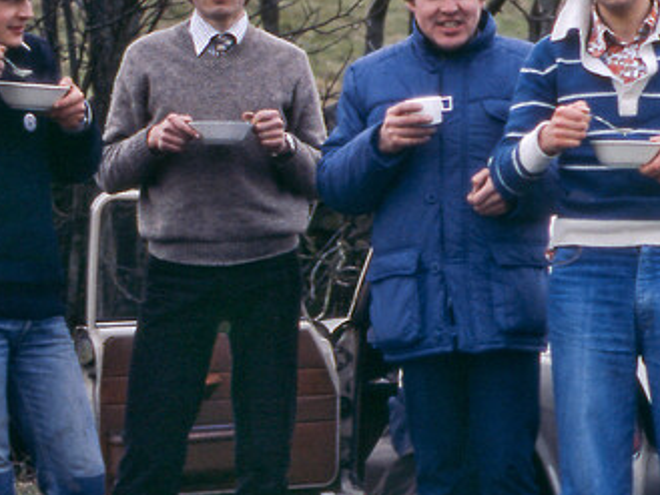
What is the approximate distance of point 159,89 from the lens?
5.51 meters

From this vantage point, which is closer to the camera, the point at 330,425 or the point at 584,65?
the point at 584,65

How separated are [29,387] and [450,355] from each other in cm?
121

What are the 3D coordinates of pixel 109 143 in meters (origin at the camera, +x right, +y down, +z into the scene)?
(-0.71, -0.33, 5.56)

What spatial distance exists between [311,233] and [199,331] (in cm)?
469

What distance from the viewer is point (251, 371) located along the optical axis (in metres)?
5.42

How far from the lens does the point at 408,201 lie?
504cm

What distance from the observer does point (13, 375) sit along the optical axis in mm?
4836

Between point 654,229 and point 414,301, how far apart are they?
73 centimetres

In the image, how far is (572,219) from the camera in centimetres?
479

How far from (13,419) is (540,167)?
1728 mm

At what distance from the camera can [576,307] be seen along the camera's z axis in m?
4.74

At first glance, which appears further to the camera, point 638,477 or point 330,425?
point 330,425

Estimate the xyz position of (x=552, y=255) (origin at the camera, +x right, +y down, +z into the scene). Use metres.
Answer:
(0.64, 0.02, 4.87)

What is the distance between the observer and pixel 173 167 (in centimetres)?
544

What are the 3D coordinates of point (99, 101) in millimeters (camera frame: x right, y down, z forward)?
(-1156, -732, 8724)

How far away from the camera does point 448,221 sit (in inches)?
195

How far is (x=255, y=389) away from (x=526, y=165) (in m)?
1.29

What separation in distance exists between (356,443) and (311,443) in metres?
0.16

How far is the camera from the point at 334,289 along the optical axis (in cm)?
971
